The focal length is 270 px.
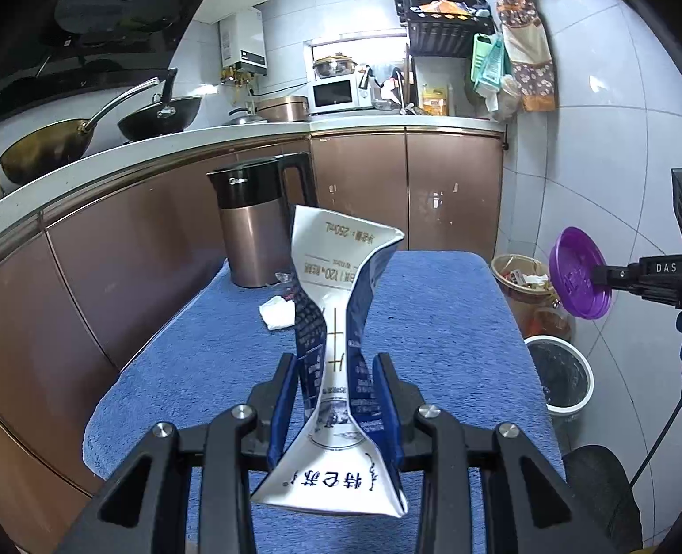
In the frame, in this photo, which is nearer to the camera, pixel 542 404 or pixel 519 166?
pixel 542 404

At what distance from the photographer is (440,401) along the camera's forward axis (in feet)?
0.85

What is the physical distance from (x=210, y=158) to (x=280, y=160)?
0.26 meters

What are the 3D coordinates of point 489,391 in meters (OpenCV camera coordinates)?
(0.170, 0.128, 0.256)

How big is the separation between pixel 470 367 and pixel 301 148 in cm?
110.7

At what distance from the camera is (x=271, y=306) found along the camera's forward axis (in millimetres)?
419

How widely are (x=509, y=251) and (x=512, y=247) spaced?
0.064 ft

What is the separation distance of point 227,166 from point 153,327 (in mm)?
357

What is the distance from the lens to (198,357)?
1.158ft

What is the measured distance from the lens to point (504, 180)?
1003mm

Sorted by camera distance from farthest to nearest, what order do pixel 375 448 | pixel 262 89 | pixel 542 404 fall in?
pixel 262 89 > pixel 542 404 > pixel 375 448

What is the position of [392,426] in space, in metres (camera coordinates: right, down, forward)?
(0.016, 0.046, 0.073)

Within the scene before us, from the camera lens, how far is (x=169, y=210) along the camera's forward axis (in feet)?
1.58

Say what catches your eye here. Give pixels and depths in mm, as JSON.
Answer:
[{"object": "kettle", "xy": [256, 230], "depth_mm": 481}, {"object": "crushed milk carton", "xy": [340, 310], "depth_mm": 118}, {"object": "desk", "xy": [428, 301], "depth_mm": 424}, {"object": "crumpled tissue", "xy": [278, 312], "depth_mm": 408}]

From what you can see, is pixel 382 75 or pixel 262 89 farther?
pixel 262 89

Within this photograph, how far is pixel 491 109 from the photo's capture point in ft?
2.52

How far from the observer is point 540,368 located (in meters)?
0.57

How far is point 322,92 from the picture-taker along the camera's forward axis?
148.4cm
